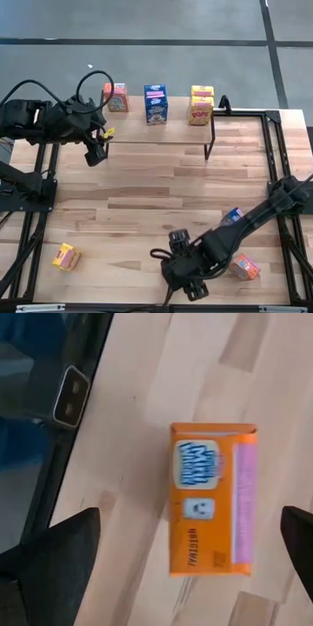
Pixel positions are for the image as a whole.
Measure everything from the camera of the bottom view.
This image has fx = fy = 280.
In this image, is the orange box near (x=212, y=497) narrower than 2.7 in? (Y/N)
Y
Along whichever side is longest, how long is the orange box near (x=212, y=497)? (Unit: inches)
2.7
